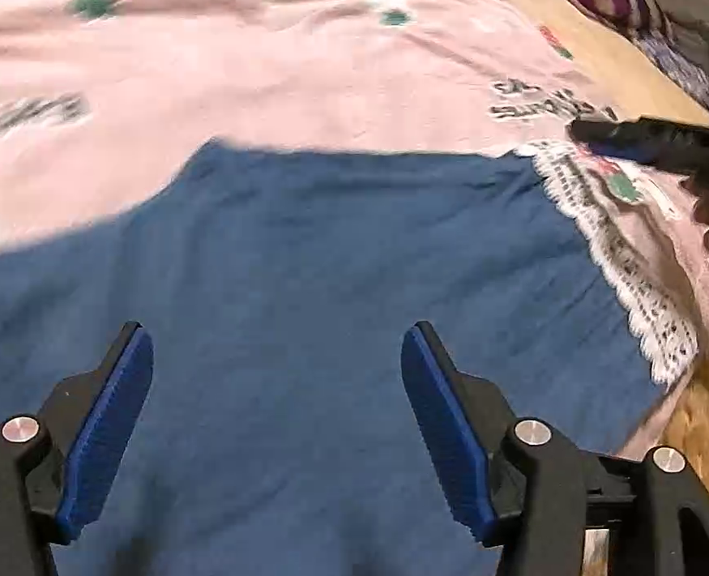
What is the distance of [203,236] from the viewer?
0.207 m

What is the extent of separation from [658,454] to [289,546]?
123mm

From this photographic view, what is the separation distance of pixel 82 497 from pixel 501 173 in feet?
1.082

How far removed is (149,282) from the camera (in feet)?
0.605

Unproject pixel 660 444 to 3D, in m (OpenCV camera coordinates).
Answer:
(0.228, 0.122, 0.306)

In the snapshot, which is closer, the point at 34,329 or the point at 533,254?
the point at 34,329

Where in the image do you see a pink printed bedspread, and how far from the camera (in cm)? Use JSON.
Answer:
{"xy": [154, 36], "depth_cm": 29.2}

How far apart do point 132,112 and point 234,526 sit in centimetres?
22.0

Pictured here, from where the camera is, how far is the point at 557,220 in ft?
1.081

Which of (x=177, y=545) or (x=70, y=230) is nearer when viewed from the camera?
(x=177, y=545)

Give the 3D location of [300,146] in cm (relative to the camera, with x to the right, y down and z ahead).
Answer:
(-3.2, -8.5, 29.2)

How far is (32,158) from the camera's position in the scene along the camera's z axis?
20.1 centimetres

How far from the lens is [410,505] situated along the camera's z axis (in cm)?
18.0

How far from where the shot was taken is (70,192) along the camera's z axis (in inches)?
7.99

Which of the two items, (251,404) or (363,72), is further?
(363,72)

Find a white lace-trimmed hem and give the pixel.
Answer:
(612,263)

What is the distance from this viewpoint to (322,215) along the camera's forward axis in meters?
0.245

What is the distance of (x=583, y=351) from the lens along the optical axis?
10.58 inches

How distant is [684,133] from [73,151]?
354mm

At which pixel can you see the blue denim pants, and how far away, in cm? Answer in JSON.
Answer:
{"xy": [275, 344], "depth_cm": 19.4}
